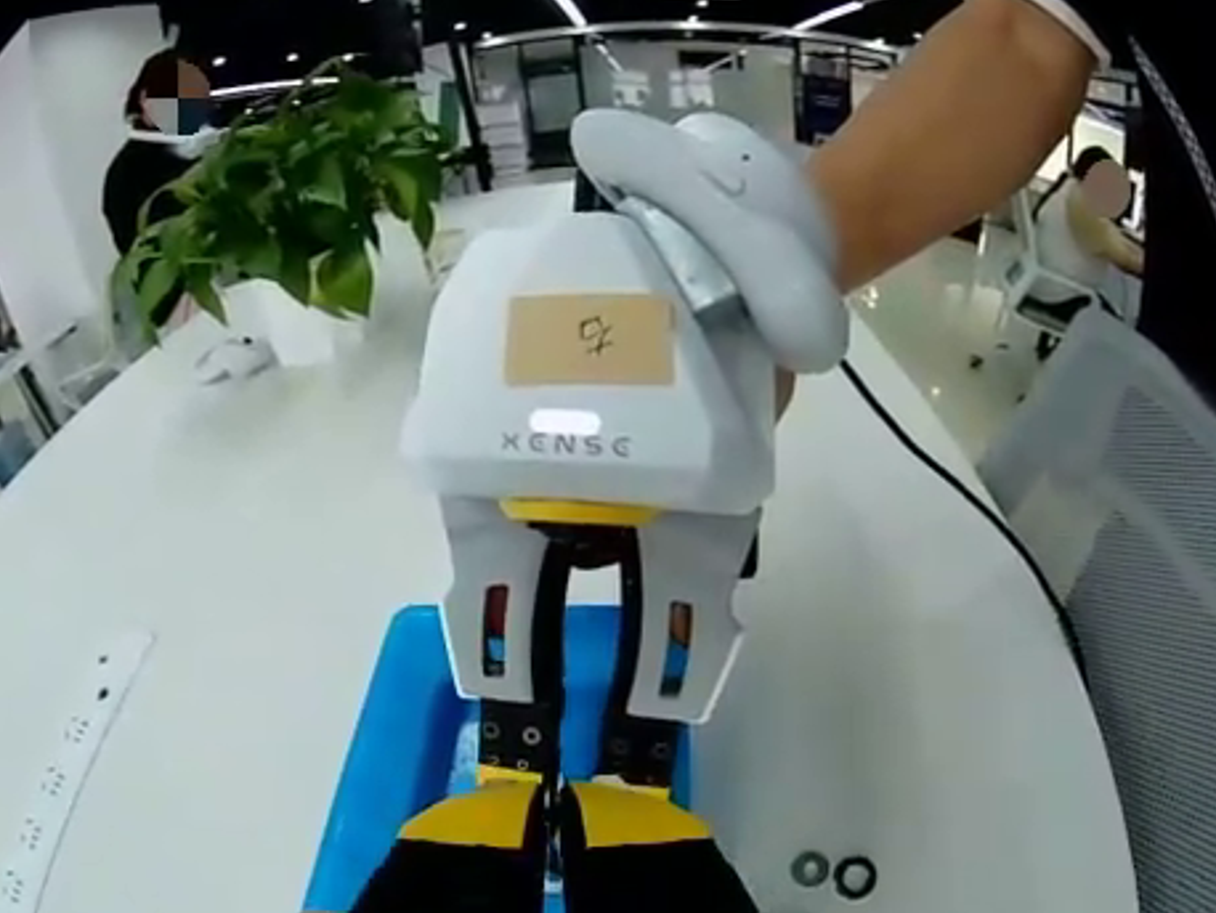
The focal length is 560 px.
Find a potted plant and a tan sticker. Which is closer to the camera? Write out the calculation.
Potted plant: at (288, 195), depth ≈ 39.5 cm
Tan sticker: at (572, 341), depth ≈ 8.5 cm
Depths: 8.5 < 39.5
Closer: tan sticker
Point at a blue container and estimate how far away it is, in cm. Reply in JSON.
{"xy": [418, 728], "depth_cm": 23.2}
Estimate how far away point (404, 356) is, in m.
0.562
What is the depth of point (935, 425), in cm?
36.9
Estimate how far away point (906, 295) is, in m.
2.459
